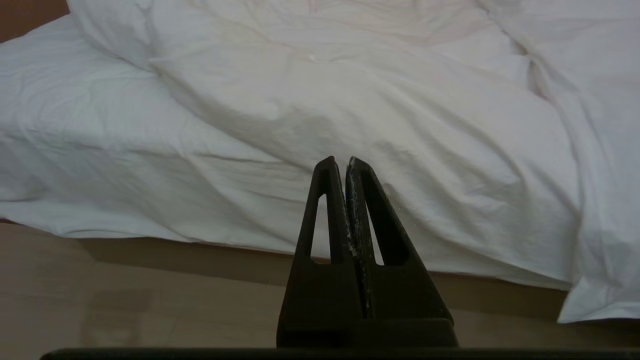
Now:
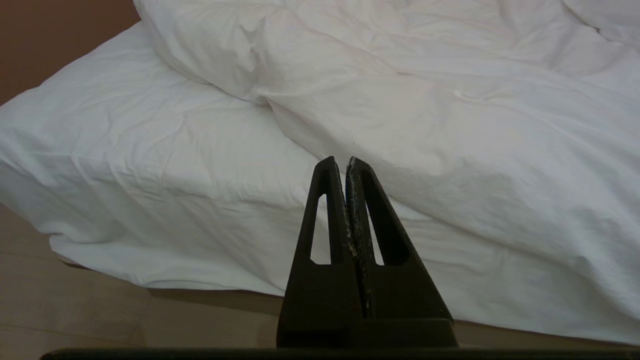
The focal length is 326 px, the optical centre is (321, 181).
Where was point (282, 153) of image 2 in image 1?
[165, 110]
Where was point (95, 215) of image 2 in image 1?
[15, 172]
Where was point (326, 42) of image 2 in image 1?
[202, 16]
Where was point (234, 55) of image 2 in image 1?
[133, 30]
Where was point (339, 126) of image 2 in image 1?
[201, 83]
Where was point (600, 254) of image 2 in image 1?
[404, 182]
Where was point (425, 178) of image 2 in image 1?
[266, 123]
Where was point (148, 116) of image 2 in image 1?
[59, 84]
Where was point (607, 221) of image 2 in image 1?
[405, 153]
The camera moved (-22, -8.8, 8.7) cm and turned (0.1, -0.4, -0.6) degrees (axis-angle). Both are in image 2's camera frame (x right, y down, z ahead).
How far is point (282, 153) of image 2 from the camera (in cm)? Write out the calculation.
Match in image 1: (165, 110)
Lens distortion: small
Without the rotation = (165, 110) rotated by (-0.1, 0.4, 0.6) degrees = (169, 109)
Disparity in x = 169 - 282 = -113 px
Pixels from centre = 169 - 321 = -152 px
Depth = (focal length * move right - pixels from centre * move ahead) / disparity = (326 * (-22) - (-152) * 8.7) / (-113) = (-7172 - (-1322.4)) / (-113) = -5849.6 / (-113) = 51.8 cm
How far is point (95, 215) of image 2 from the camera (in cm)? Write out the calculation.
Match in image 1: (15, 172)
Lens distortion: small
Without the rotation = (15, 172) rotated by (-0.1, 0.4, 0.6) degrees = (19, 169)
Disparity in x = 19 - 95 = -76 px
Pixels from centre = 19 - 321 = -302 px
Depth = (focal length * move right - pixels from centre * move ahead) / disparity = (326 * (-22) - (-302) * 8.7) / (-76) = (-7172 - (-2627.4)) / (-76) = -4544.6 / (-76) = 59.8 cm
